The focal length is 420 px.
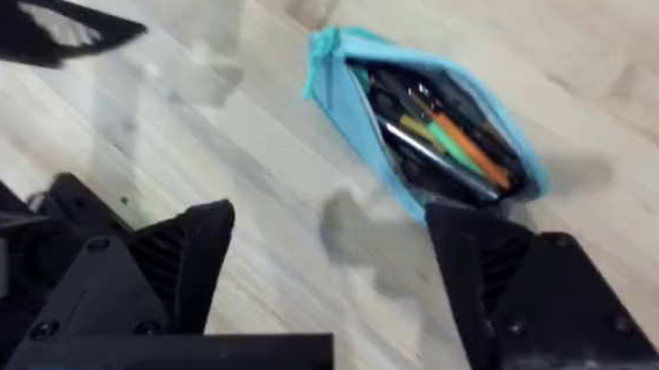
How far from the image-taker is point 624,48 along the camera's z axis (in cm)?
35.5

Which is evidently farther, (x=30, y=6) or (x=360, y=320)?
(x=360, y=320)

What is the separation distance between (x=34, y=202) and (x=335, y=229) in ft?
1.161

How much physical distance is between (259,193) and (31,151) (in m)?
0.287

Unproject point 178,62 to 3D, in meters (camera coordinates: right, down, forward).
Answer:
(-0.161, -0.131, 0.449)

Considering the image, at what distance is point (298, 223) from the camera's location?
423 millimetres

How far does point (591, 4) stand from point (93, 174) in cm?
52.2

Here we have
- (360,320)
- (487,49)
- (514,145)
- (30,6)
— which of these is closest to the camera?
(30,6)

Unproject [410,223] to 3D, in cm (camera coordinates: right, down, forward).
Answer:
(7.6, 3.6, 39.9)

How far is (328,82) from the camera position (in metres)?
0.347

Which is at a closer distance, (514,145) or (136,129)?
(514,145)

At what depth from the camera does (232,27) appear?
17.11 inches

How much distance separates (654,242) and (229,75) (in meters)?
0.415

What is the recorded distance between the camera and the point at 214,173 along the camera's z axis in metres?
0.443

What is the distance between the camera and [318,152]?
41.7cm

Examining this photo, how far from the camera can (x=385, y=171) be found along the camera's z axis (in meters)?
0.319

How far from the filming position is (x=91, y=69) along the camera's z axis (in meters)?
0.473

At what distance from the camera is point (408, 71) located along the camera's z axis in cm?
35.2

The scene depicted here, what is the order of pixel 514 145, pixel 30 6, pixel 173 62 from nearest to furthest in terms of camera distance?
pixel 30 6, pixel 514 145, pixel 173 62

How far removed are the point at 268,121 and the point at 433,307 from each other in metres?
0.241

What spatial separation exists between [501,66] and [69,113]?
0.462m

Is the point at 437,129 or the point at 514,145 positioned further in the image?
the point at 437,129

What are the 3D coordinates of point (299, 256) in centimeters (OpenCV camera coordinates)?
(-3.0, 7.2, 42.4)
